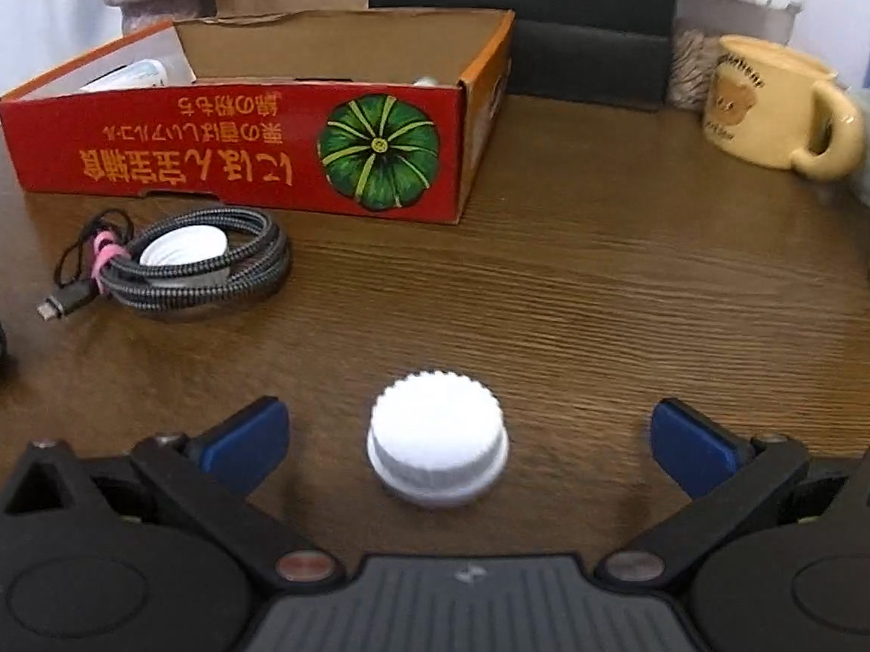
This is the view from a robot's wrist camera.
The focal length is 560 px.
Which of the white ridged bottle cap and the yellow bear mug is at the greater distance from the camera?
the yellow bear mug

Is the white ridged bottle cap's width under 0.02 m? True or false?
false

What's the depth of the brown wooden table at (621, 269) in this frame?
0.249 m

